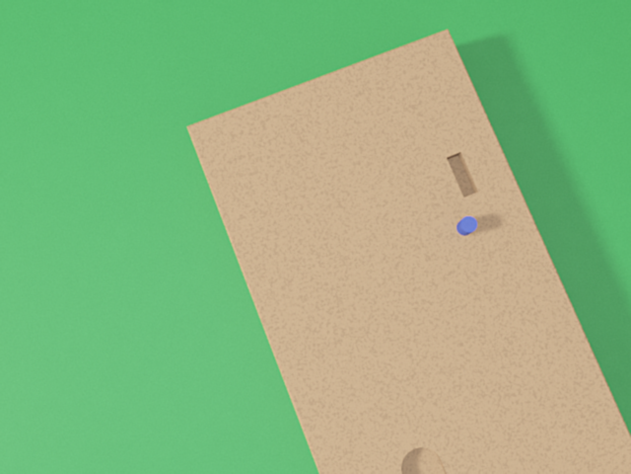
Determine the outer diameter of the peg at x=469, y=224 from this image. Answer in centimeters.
0.6 centimetres.
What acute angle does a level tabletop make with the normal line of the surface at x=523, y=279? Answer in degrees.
90°.
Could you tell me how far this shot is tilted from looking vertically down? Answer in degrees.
9°.
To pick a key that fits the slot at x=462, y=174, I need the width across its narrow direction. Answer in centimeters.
0.6 centimetres.
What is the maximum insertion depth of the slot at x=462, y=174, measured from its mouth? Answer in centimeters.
0.5 centimetres.
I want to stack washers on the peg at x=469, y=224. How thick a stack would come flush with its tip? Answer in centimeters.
0.8 centimetres.
